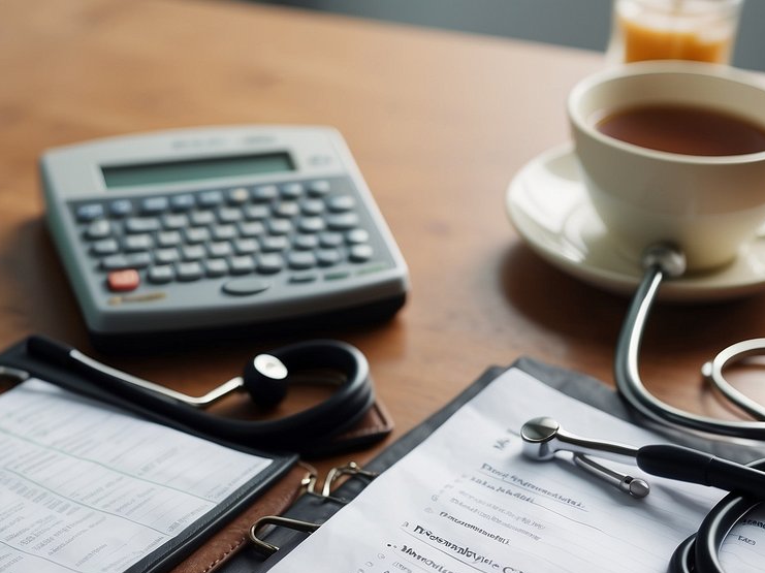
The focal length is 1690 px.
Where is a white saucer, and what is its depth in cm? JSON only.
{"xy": [612, 269], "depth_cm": 76.3}
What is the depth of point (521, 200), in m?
0.820
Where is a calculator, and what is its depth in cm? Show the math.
Location: (220, 233)
Edge pixels: (46, 221), (397, 248)
Span in the image = √((397 − 46)² + (248 − 221)²) = 352 px
Physical span ≈ 15.9 cm
Depth = focal length × physical span ÷ span in the image = 1690 × 15.9 ÷ 352 = 76.3 cm
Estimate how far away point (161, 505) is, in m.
0.622
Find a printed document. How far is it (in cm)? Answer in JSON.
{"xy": [28, 501], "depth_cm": 62.5}
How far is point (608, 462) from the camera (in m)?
0.641
